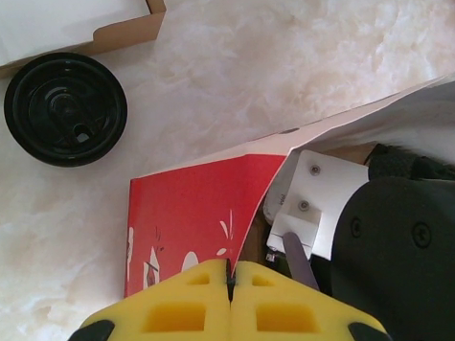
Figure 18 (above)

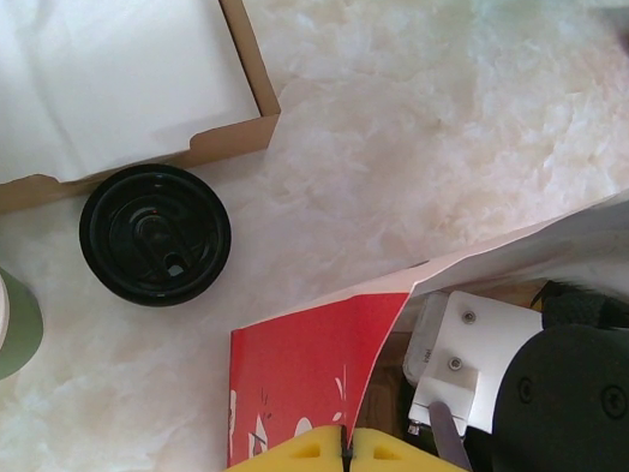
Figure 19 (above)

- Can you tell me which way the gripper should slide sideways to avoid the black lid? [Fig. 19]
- Right
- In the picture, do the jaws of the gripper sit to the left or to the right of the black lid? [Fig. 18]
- Right
